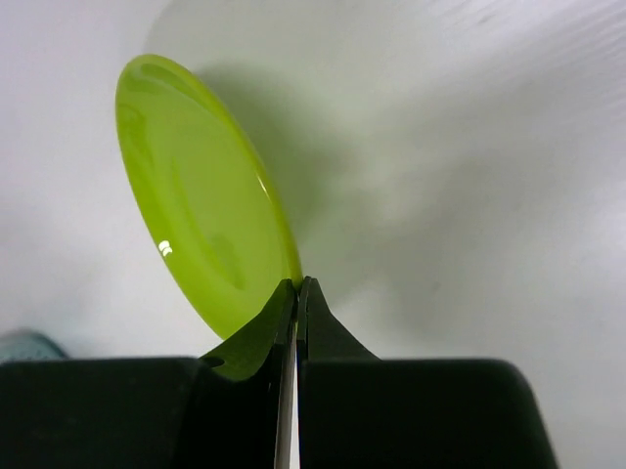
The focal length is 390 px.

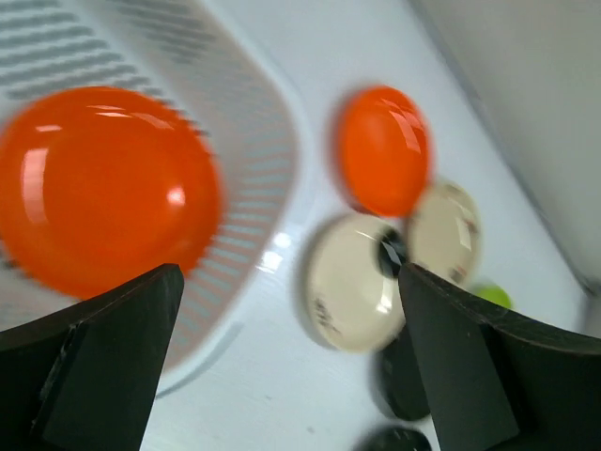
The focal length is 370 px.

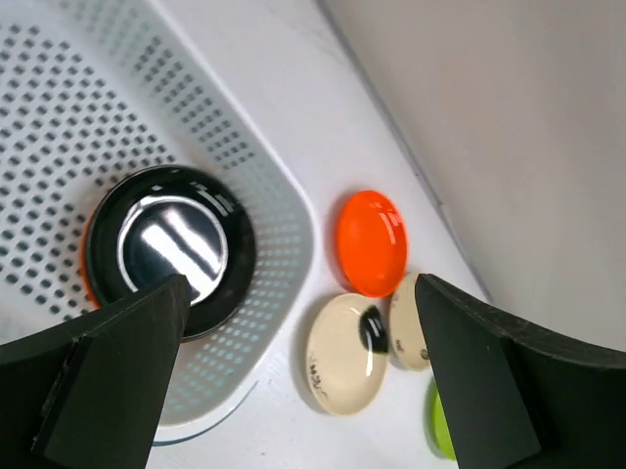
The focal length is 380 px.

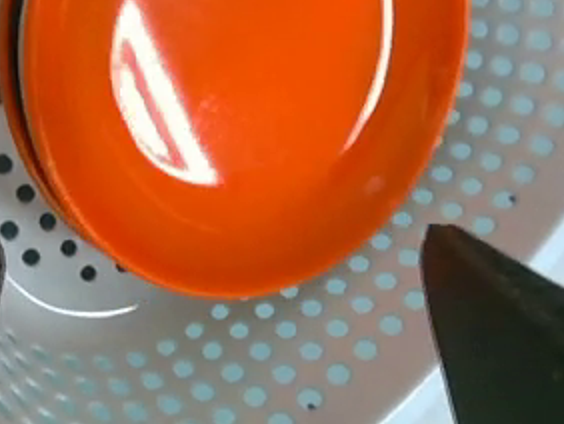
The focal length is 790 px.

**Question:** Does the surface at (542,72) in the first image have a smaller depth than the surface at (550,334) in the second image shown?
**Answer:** nope

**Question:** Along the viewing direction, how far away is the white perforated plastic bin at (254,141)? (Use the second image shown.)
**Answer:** 29.0 cm

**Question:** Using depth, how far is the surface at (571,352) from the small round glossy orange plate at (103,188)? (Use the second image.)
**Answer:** 28.7 cm

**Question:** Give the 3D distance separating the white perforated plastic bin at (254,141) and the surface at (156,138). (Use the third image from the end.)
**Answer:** 7.7 cm

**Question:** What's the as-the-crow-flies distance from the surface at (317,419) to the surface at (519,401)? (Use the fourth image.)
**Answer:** 13.4 cm

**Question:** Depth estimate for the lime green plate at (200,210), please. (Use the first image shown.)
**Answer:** 22.4 cm

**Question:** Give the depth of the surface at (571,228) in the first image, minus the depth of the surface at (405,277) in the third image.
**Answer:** -43.8 cm

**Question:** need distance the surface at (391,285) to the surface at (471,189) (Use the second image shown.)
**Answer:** 21.5 cm

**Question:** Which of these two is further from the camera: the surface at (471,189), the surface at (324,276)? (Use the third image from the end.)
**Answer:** the surface at (471,189)

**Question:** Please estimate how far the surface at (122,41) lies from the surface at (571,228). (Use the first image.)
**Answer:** 23.6 cm

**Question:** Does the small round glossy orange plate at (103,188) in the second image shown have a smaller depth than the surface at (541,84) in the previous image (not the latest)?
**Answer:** yep

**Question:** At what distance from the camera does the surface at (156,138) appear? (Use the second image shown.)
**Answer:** 28.8 cm

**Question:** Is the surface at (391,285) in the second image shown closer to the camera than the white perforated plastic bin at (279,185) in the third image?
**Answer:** nope

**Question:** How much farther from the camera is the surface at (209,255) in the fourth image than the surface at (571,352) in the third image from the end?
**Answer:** 17.9 cm

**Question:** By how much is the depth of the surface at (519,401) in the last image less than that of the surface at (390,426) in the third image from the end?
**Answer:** 34.8 cm

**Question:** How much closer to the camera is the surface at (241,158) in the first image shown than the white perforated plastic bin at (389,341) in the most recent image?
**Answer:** 6.2 cm

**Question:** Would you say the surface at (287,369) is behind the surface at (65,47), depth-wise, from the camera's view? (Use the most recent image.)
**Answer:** yep

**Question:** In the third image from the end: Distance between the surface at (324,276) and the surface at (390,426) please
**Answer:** 22.0 cm

